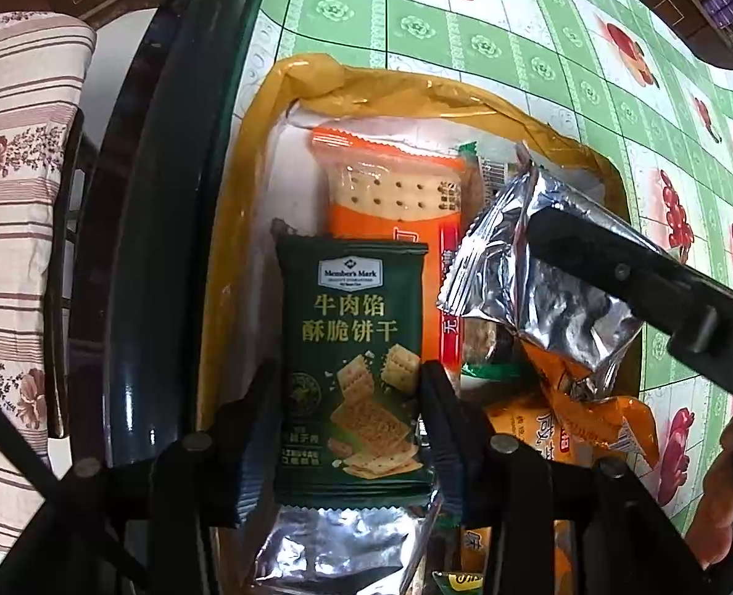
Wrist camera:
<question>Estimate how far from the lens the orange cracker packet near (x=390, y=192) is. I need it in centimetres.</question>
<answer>14.3 cm</answer>
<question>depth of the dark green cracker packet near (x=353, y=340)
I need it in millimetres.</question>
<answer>118 mm</answer>
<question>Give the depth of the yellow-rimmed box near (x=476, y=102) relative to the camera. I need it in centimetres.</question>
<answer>14.1 cm</answer>
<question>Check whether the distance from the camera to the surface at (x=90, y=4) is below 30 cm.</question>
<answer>No</answer>
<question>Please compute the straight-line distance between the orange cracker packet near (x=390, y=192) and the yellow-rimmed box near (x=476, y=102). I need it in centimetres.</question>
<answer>5.6 cm</answer>
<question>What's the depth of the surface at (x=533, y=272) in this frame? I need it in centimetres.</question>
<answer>12.6 cm</answer>
